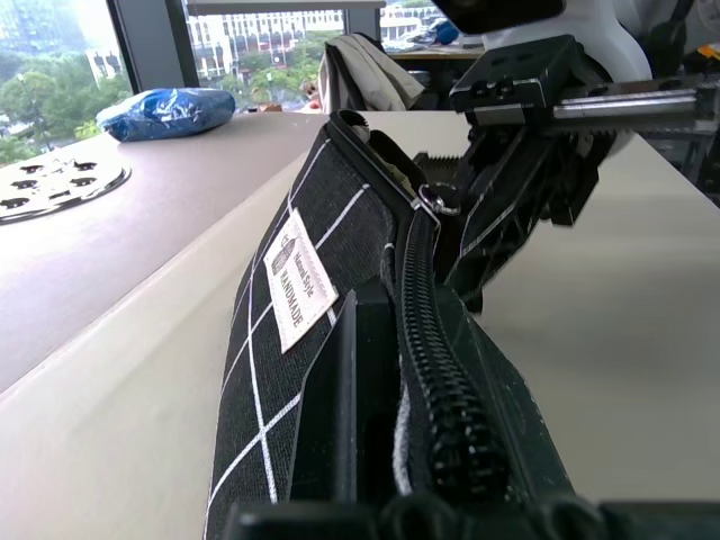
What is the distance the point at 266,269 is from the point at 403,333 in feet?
0.384

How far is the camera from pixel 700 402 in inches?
7.08

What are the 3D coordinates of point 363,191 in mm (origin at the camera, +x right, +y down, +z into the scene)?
(0, -24, 134)

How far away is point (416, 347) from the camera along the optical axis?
6.7cm

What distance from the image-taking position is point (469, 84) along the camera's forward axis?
0.164 metres

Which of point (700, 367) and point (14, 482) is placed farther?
point (700, 367)

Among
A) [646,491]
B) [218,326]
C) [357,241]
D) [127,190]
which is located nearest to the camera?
[357,241]

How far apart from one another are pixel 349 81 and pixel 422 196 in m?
1.130

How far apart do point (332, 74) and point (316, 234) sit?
114.2cm

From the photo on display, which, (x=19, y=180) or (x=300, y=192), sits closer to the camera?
(x=300, y=192)

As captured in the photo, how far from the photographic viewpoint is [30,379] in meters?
0.214

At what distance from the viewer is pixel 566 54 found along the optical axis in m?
0.151

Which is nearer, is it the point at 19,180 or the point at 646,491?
the point at 646,491

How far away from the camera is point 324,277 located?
0.136 meters

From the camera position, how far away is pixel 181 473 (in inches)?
6.52

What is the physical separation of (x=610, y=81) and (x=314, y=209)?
12.2 centimetres

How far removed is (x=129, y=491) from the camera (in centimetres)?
16.0

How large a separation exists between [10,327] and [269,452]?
0.731 ft

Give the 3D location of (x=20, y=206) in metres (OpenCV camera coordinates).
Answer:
(-0.312, -0.059, 0.399)

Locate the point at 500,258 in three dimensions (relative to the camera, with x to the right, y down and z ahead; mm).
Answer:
(47, -5, 153)

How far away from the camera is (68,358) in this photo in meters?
0.227

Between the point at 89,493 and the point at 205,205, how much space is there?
0.281 m

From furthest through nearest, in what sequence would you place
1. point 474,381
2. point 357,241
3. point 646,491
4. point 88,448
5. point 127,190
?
1. point 127,190
2. point 88,448
3. point 646,491
4. point 357,241
5. point 474,381
